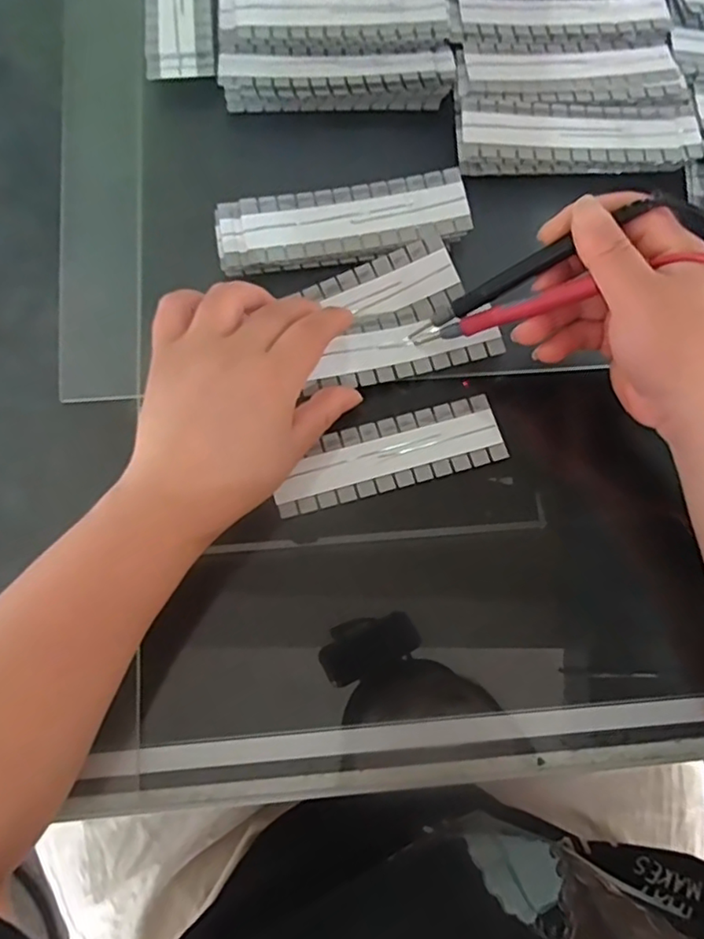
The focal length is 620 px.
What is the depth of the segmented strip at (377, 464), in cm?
33.5
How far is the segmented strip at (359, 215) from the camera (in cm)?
35.2
